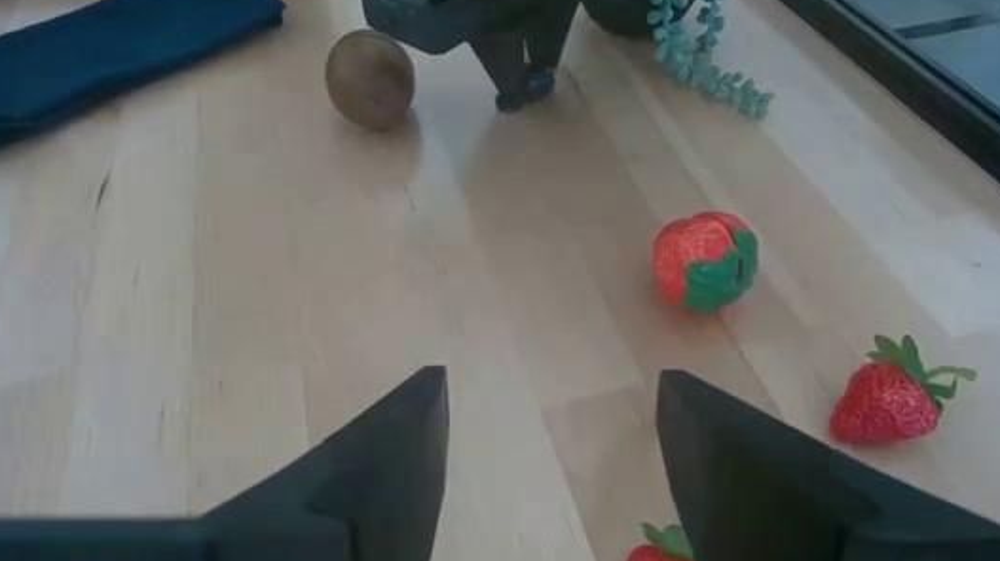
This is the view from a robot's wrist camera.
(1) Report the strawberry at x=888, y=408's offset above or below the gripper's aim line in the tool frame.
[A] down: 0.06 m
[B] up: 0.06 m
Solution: A
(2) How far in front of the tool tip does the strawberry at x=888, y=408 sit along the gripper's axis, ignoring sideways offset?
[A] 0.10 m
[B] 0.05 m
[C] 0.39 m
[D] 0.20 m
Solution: A
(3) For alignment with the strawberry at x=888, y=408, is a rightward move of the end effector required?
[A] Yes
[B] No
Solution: A
